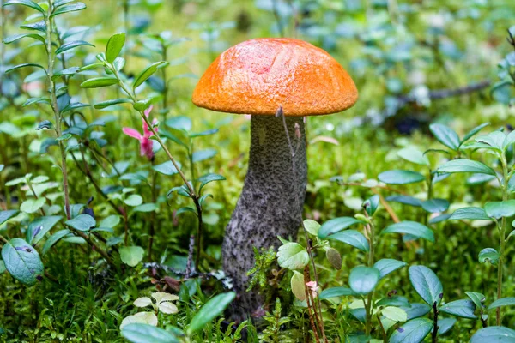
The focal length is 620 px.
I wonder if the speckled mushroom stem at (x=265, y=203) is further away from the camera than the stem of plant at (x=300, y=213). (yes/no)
Yes.
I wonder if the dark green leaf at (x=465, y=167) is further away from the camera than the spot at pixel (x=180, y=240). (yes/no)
No.
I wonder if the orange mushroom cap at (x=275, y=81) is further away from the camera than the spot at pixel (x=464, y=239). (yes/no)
No.
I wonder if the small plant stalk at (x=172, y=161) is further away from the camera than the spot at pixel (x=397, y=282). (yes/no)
No.
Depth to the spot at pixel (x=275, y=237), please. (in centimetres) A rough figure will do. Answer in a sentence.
The spot at pixel (x=275, y=237) appears at a camera distance of 34 cm.
